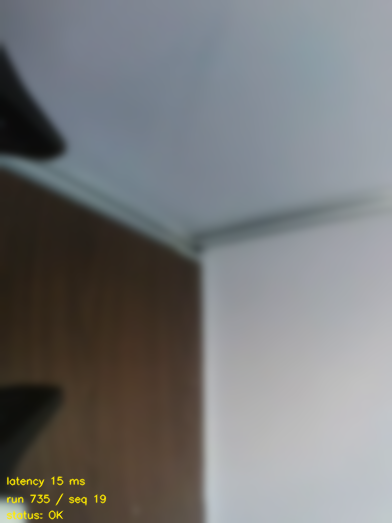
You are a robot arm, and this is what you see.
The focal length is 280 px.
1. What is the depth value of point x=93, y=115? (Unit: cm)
22.5 centimeters
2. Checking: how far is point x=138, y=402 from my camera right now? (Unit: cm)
29.5 centimeters
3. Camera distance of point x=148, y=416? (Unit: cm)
30.5 centimeters
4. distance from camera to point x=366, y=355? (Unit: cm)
33.7 centimeters
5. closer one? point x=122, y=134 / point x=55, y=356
Point x=55, y=356
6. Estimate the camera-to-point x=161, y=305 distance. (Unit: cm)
36.9 centimeters
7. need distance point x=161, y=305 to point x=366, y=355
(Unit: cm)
31.3 centimeters
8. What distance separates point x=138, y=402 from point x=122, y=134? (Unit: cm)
29.9 centimeters
